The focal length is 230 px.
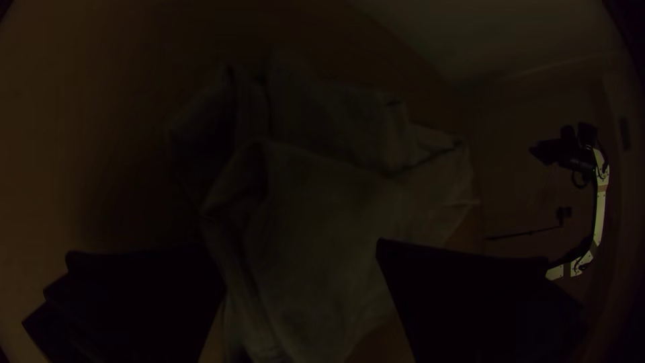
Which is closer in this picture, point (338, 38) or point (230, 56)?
point (230, 56)

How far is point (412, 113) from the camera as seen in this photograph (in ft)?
1.011

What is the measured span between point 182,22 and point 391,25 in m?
0.474

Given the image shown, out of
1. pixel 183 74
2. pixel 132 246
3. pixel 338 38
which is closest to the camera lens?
pixel 132 246

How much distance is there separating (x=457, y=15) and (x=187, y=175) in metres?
0.634

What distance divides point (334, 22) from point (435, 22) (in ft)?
1.258

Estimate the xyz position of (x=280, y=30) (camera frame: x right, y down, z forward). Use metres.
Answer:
(-0.023, -0.128, 0.162)

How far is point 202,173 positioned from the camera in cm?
10.0

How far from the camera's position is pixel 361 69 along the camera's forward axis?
0.233 m

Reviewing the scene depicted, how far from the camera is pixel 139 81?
0.294 ft

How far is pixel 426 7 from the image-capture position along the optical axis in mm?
342

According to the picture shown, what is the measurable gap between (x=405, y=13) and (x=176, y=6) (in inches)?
18.35

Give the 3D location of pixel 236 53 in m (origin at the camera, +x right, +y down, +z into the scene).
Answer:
(-0.048, -0.087, 0.132)

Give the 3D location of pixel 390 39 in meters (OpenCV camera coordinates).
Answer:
(0.143, -0.253, 0.329)

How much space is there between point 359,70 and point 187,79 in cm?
18.7

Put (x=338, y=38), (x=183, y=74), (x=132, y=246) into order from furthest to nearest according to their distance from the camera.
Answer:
(x=338, y=38)
(x=183, y=74)
(x=132, y=246)

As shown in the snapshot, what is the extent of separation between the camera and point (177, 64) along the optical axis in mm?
105

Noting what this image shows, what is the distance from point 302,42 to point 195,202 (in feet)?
0.531

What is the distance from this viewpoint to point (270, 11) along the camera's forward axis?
15.8 cm

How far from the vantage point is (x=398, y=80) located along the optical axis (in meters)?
0.298

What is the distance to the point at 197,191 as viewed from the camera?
0.317ft

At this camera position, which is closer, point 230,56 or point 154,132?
point 154,132

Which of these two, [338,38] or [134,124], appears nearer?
[134,124]
